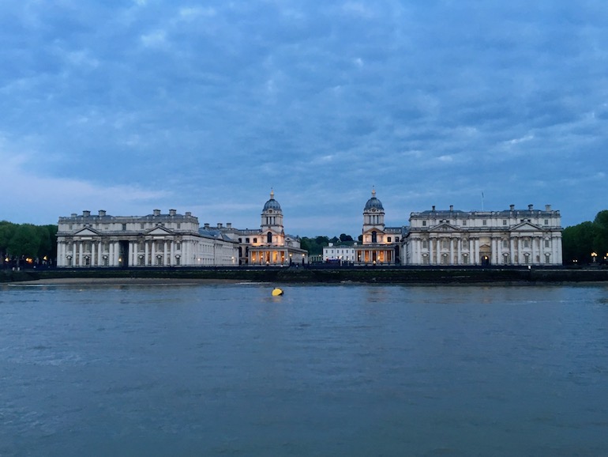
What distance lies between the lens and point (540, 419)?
16.3 meters

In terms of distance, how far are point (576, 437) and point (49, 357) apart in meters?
19.3

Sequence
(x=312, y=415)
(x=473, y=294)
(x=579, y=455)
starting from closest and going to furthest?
1. (x=579, y=455)
2. (x=312, y=415)
3. (x=473, y=294)

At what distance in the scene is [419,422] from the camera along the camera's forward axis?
16.0 meters

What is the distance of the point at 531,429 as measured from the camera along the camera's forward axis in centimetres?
1544

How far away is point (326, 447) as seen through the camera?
14.3m

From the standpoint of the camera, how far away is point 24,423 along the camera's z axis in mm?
16094

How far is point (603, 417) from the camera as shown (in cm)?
1631

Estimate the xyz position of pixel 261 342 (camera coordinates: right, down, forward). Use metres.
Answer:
(-1.89, 5.12, 29.22)

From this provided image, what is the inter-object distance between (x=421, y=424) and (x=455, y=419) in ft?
3.20

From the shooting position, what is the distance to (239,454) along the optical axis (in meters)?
14.0

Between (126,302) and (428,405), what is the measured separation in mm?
42520

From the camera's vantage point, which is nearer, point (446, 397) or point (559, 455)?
point (559, 455)

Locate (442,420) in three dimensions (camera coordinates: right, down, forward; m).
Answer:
(3.44, 4.76, 16.19)

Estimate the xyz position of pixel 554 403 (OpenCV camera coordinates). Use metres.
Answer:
(6.82, 4.76, 17.73)

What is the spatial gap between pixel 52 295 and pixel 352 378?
54718mm

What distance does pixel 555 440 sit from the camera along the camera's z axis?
14.7m

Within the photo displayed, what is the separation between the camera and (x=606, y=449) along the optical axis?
45.9 ft

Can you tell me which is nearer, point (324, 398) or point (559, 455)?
point (559, 455)

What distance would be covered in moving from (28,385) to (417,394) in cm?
1191

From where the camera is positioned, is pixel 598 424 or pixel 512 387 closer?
pixel 598 424

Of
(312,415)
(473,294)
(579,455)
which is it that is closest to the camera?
(579,455)

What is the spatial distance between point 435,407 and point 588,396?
4.63 m
